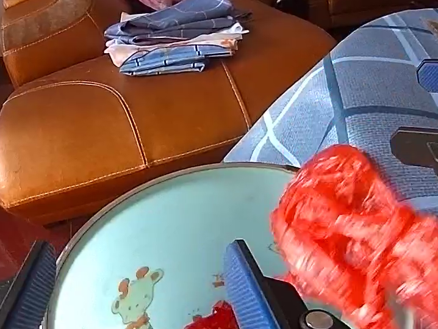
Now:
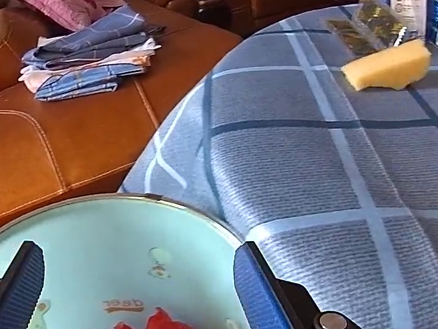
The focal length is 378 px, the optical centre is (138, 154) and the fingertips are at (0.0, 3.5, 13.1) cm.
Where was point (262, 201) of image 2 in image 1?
[401, 179]
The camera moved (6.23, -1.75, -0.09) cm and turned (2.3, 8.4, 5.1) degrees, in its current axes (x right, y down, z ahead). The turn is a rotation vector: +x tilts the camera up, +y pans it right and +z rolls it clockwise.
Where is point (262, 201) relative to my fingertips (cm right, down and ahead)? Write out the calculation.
Same point in image 1: (401, 179)
Lens distortion: too large to triangulate
Depth: about 21.6 cm
Right of the camera: about 7.4 cm
Down from the camera: about 2.8 cm
From the fingertips = (right, down, depth) - fingertips = (7.4, 2.8, 21.6) - (0.0, 3.5, 13.1) = (7.4, -0.7, 8.5) cm
Between the fingers? no
